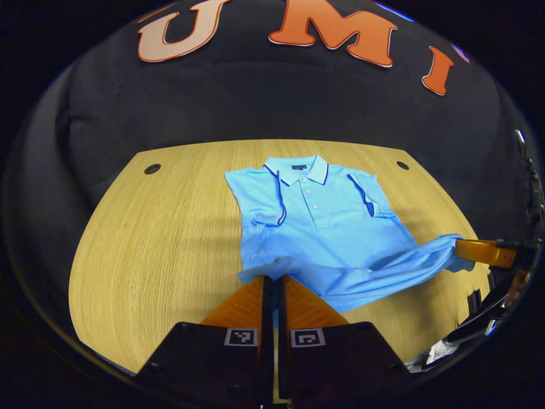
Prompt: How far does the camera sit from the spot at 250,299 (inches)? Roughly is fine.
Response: 4in

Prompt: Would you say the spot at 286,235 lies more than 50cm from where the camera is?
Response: no

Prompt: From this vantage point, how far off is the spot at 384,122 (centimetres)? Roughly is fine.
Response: 52cm

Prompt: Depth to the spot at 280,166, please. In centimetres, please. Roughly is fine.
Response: 46cm

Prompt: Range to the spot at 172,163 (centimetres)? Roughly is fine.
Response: 48cm

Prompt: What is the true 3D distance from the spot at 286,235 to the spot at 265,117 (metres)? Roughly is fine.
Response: 0.42m

